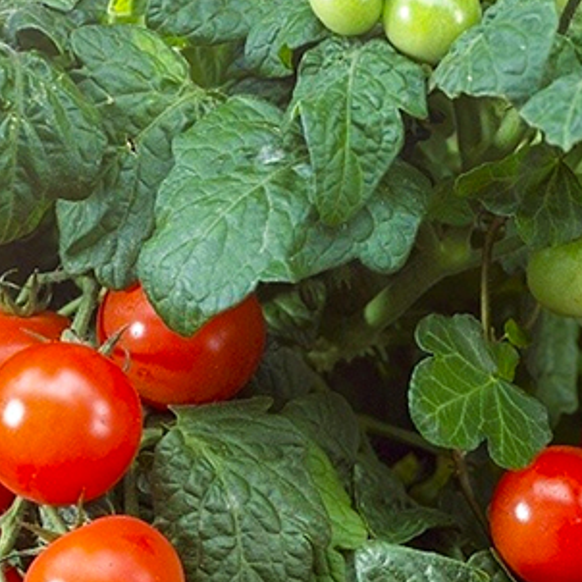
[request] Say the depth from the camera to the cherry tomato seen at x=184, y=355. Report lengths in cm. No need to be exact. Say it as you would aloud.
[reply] Fifty-seven centimetres.
